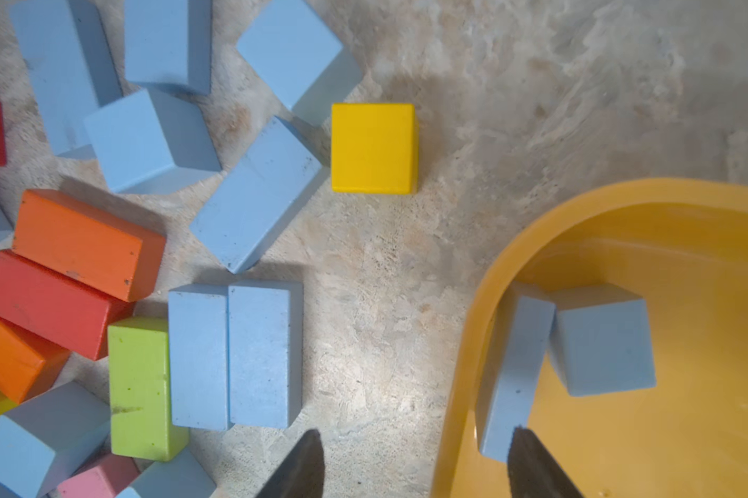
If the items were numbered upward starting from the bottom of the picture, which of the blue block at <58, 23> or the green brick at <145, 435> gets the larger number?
the blue block

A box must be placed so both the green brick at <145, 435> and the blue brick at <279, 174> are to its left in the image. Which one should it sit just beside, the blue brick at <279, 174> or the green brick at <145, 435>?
the blue brick

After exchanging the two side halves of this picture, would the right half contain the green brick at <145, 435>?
yes

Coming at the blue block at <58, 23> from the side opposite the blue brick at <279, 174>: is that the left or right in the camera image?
left

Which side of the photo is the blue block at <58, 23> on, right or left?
left

